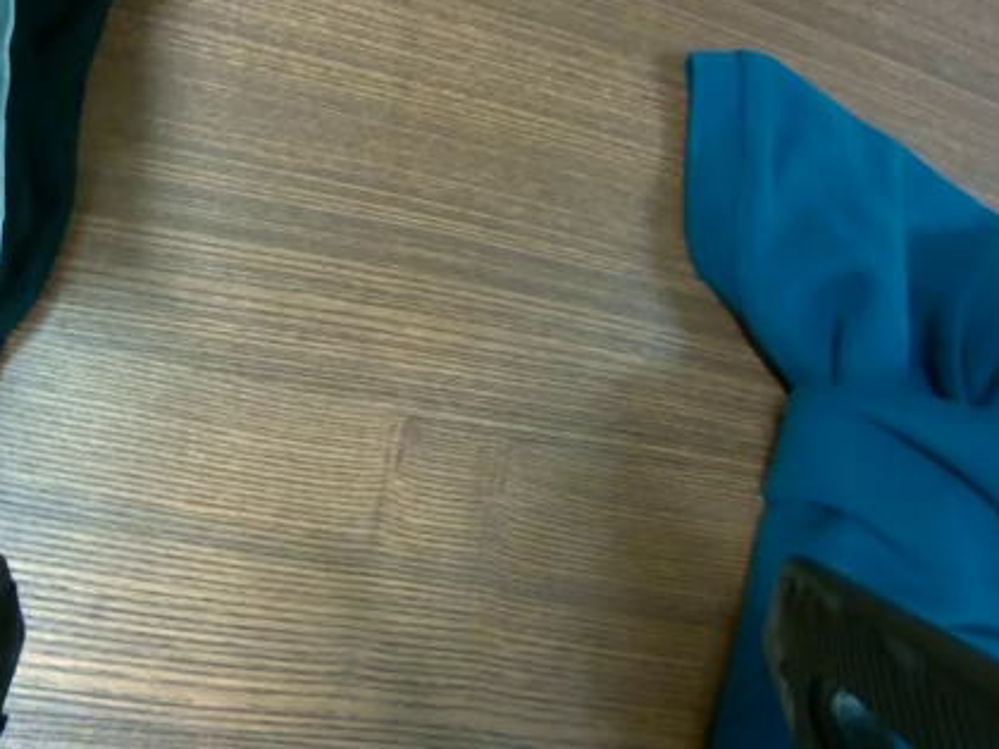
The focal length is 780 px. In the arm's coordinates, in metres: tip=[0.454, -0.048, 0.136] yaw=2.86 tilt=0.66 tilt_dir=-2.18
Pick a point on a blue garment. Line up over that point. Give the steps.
Blue garment: at (926, 440)
Where the gripper would land: (279, 506)
Gap right in the picture ≈ 0.200 m
Gap up in the picture ≈ 0.021 m
Picture right, in the arm's axes = (cos(yaw), sin(yaw)) = (cos(2.86), sin(2.86)) = (-0.961, 0.278)
Picture up, in the arm's axes = (-sin(yaw), cos(yaw)) = (-0.278, -0.961)
Move = gap right × picture right + gap up × picture up = 0.200 × (-0.961, 0.278) + 0.021 × (-0.278, -0.961) = (-0.198, 0.035) m
Target = tip + move = (0.454, -0.048) + (-0.198, 0.035) = (0.256, -0.013) m
Distance to move = √((-0.198)² + 0.035²) = 0.201 m
Lined up before moving (within 0.02 m)? 0.201 ≥ 0.02, so no
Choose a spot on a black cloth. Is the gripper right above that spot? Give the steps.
Black cloth: at (36, 196)
Where the gripper would land: (279, 506)
Gap right in the picture ≈ -0.071 m
Gap up in the picture ≈ 0.084 m
Picture right, in the arm's axes = (cos(yaw), sin(yaw)) = (cos(2.86), sin(2.86)) = (-0.961, 0.278)
Picture up, in the arm's axes = (-sin(yaw), cos(yaw)) = (-0.278, -0.961)
Move = gap right × picture right + gap up × picture up = -0.071 × (-0.961, 0.278) + 0.084 × (-0.278, -0.961) = (0.045, -0.100) m
Target = tip + move = (0.454, -0.048) + (0.045, -0.100) = (0.499, -0.148) m
Distance to move = √(0.045² + (-0.100)²) = 0.110 m
Lined up (within 0.02 m)? 0.110 ≥ 0.02, so no
